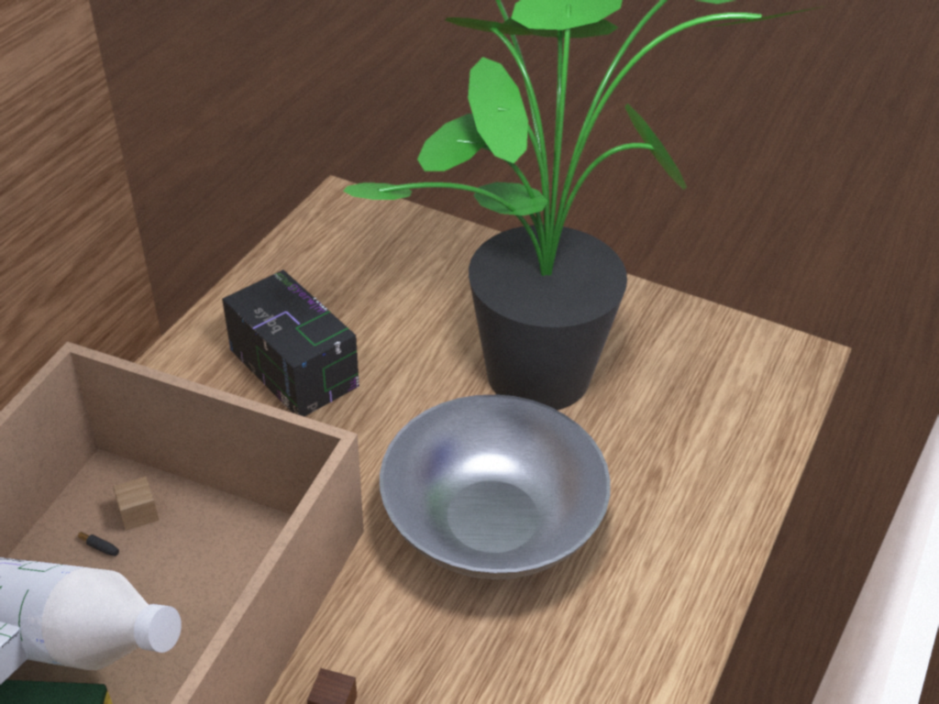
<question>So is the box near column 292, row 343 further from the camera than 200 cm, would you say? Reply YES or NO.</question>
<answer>NO.</answer>
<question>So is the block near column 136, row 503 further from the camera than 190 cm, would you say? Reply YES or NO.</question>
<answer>NO.</answer>
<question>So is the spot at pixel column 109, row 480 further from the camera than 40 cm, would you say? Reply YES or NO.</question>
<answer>YES.</answer>
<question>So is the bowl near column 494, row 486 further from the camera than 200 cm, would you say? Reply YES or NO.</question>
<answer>NO.</answer>
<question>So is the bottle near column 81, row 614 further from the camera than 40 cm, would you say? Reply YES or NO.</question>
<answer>YES.</answer>
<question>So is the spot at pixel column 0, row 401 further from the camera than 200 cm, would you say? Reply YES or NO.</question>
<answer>NO.</answer>
